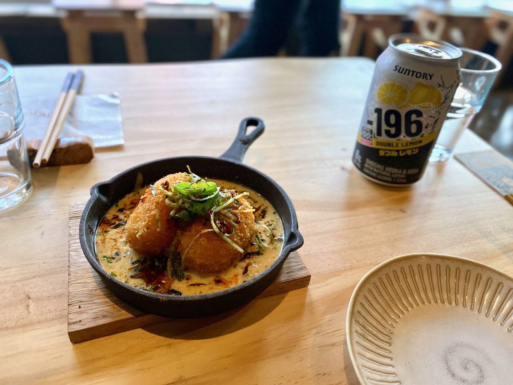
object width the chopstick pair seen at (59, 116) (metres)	0.013
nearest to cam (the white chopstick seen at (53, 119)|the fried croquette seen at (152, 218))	fried croquette
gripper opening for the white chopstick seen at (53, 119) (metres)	0.006
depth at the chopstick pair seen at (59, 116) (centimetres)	48.8
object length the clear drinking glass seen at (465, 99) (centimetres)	10.4
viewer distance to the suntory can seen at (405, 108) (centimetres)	42.4
